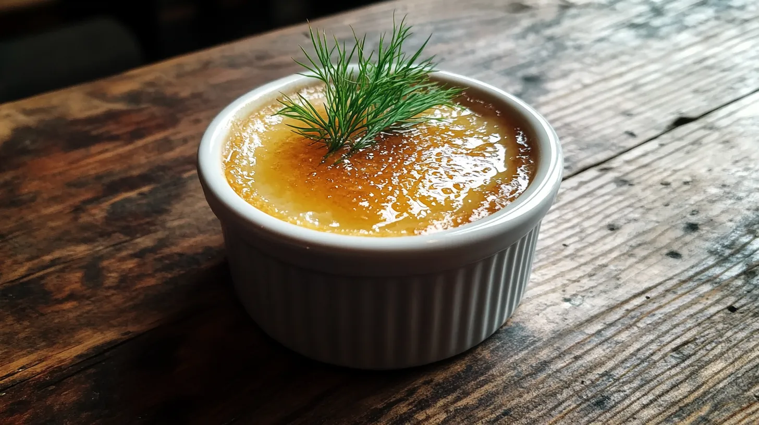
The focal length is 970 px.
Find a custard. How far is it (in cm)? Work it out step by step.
Position in the image: (382, 172)
Opposite edges: (225, 174), (533, 167)
Size in the image = √((533 − 225)² + (174 − 167)²) = 308 px
True size ≈ 8.1 cm
Depth = focal length × true size ÷ size in the image = 970 × 8.1 ÷ 308 = 25.5 cm
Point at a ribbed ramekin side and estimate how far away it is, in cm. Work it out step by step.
Position in the image: (379, 305)
Opposite edges: (245, 305), (518, 303)
Size in the image = √((518 − 245)² + (305 − 303)²) = 273 px
True size ≈ 6.8 cm
Depth = focal length × true size ÷ size in the image = 970 × 6.8 ÷ 273 = 24.2 cm
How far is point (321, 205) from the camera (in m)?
0.245
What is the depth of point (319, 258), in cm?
22.6
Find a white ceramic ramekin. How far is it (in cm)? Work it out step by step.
Position in the image: (380, 272)
Opposite edges: (228, 260), (529, 262)
Size in the image = √((529 − 228)² + (262 − 260)²) = 301 px
True size ≈ 7.4 cm
Depth = focal length × true size ÷ size in the image = 970 × 7.4 ÷ 301 = 23.8 cm
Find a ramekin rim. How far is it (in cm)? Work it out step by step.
Position in the image: (382, 244)
Opposite edges: (200, 180), (559, 183)
Size in the image = √((559 − 200)² + (183 − 180)²) = 359 px
True size ≈ 8.9 cm
Depth = focal length × true size ÷ size in the image = 970 × 8.9 ÷ 359 = 24.0 cm
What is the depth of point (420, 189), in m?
0.250
